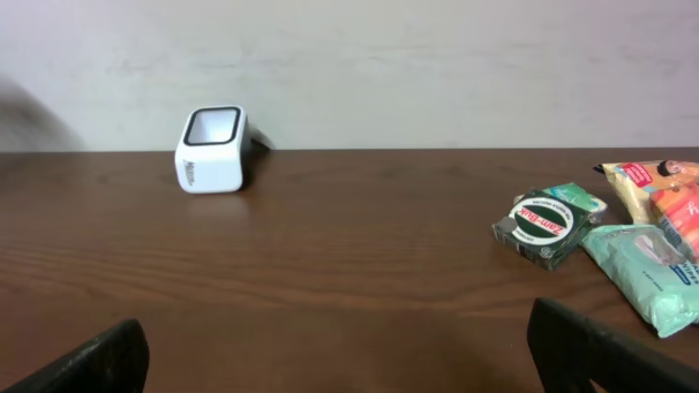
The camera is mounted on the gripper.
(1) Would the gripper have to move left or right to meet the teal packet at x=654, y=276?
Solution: Right, as far as I can tell.
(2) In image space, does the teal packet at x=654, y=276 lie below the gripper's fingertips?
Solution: No.
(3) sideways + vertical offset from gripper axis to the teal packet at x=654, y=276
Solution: The alignment correction needed for the teal packet at x=654, y=276 in gripper coordinates is 25 cm to the right and 10 cm down.
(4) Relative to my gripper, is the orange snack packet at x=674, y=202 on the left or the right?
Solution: Should be right.
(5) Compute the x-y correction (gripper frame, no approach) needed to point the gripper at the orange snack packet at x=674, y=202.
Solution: Shift 31 cm to the right and 6 cm down.
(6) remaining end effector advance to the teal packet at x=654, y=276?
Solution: Approximately 17 cm.
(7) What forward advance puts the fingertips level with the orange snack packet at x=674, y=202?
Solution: Approx. 24 cm.
